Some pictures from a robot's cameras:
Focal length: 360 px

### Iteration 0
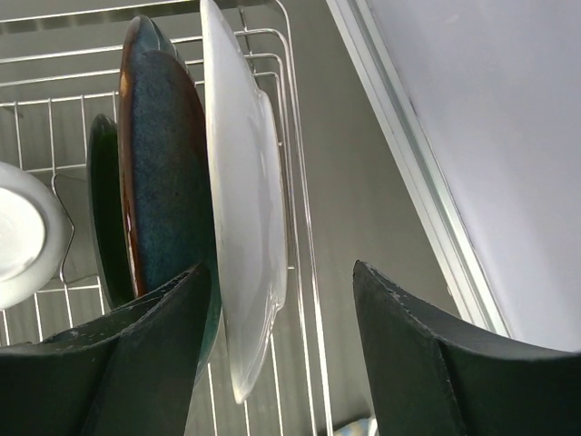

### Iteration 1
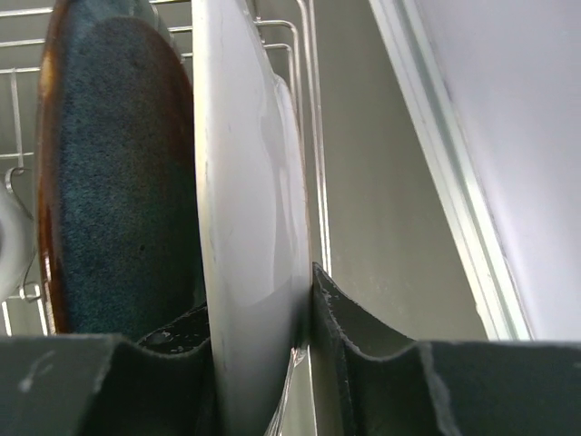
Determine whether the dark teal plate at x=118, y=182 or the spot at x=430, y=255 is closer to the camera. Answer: The dark teal plate at x=118, y=182
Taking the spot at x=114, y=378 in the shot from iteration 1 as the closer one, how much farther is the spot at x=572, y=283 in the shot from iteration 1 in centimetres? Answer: About 22.6 centimetres
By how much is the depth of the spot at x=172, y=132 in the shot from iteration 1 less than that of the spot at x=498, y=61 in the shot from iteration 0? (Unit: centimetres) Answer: 10.7 centimetres
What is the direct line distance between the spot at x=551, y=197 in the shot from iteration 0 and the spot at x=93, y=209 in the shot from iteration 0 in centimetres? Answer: About 28.5 centimetres
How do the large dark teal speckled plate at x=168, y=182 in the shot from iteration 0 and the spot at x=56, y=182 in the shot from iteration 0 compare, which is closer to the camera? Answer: The large dark teal speckled plate at x=168, y=182 in the shot from iteration 0
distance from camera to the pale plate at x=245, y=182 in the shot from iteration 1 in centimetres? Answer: About 8.4 centimetres
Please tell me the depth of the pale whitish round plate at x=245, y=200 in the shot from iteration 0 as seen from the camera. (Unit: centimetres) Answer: About 12.8 centimetres
